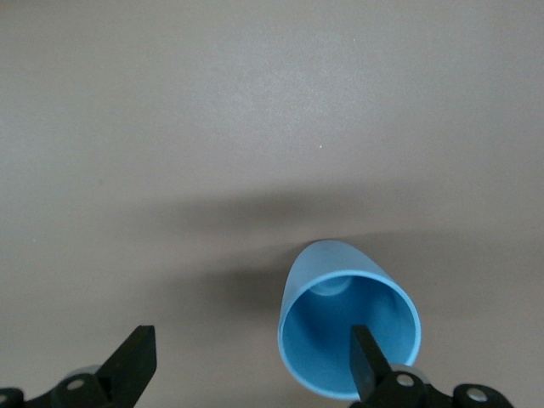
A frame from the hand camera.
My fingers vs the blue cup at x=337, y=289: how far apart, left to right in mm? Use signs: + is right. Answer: +64
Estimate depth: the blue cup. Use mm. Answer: 284
